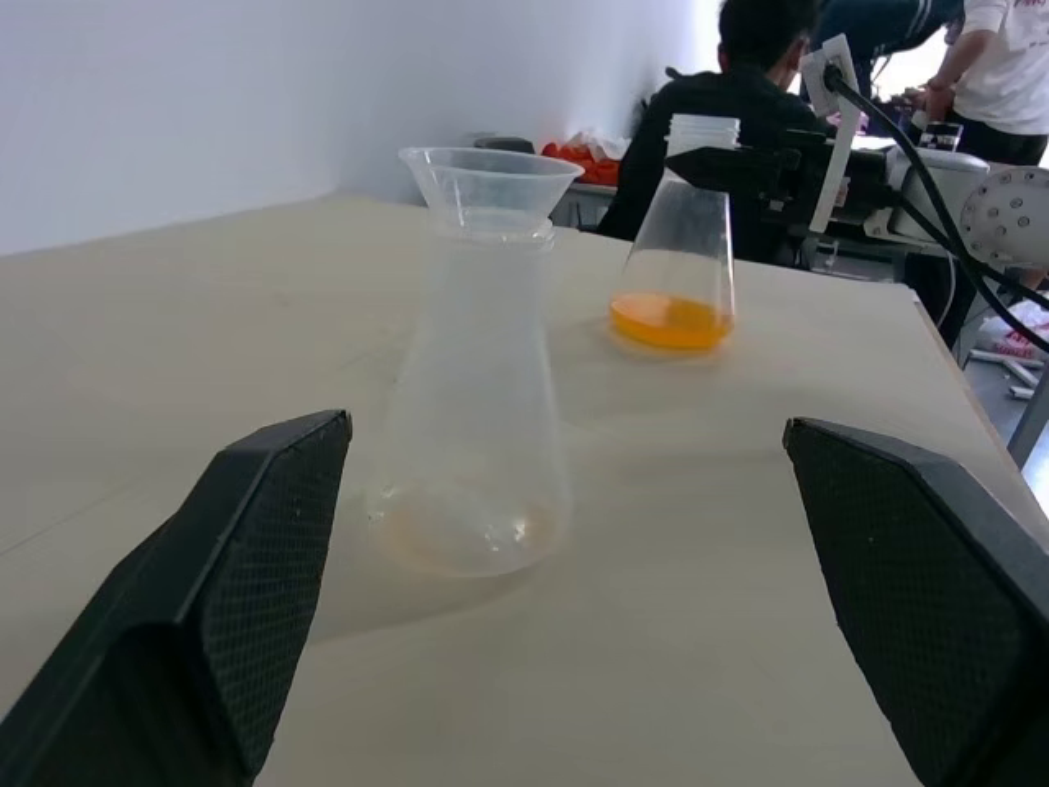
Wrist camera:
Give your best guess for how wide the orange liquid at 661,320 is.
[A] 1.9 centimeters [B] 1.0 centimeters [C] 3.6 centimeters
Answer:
[C]
